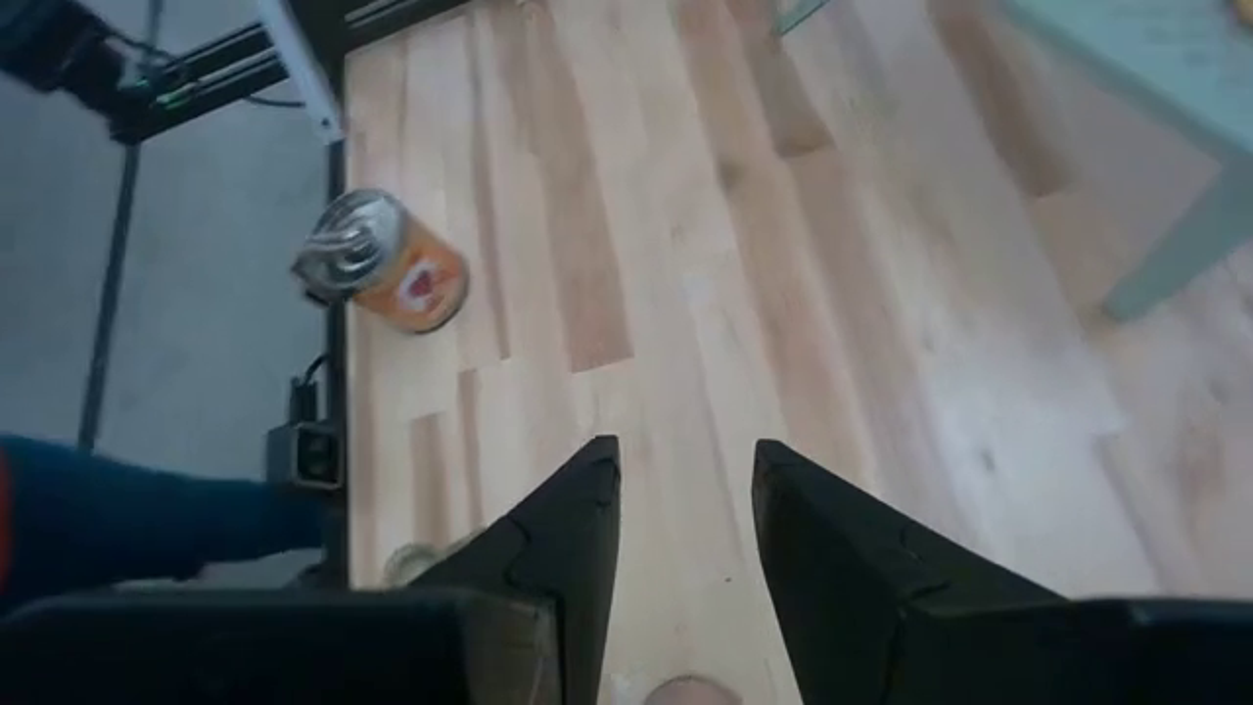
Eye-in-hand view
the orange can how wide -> roughly 2.8 inches
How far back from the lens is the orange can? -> roughly 16.8 inches
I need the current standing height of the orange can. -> roughly 3.4 inches
